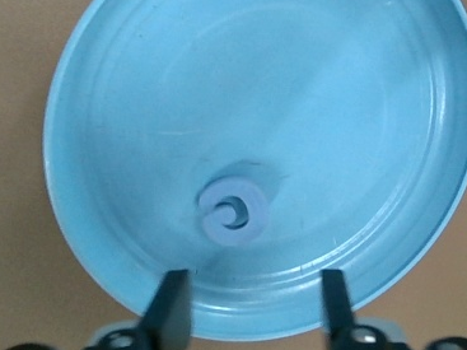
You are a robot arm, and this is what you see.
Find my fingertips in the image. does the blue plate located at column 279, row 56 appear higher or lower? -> higher
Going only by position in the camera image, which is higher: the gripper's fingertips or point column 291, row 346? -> the gripper's fingertips
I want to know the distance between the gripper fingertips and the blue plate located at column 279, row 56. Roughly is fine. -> 0.11 meters
